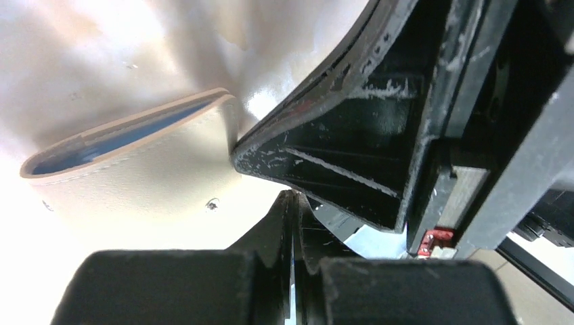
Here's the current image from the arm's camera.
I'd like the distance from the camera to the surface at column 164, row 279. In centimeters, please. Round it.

3 cm.

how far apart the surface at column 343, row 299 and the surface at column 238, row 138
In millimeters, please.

128 mm.

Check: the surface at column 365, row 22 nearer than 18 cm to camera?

Yes.

